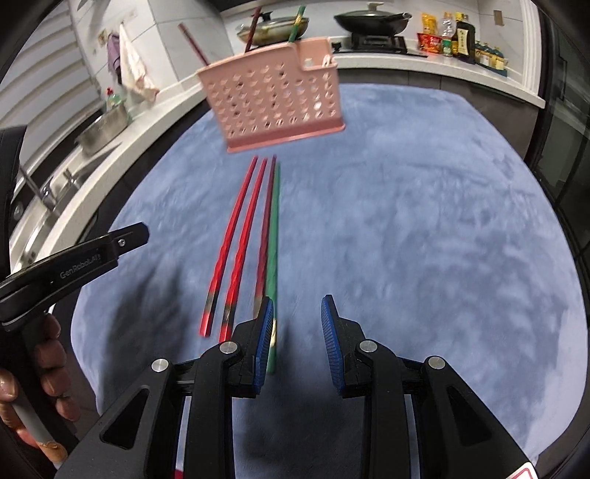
The z-distance from the camera to the surface at [247, 404] is 5.2 in.
Looking through the camera, the holder seen at [277, 99] is about 10.3 in away.
Comparing how far the green chopstick seen at [274, 235] and the surface at [351, 278] are from the camera, the nearer is the surface at [351, 278].
The camera's distance to the surface at [455, 135] comes out to 10.3 in.
The range from the camera to the surface at [287, 230] is 8.5 in.
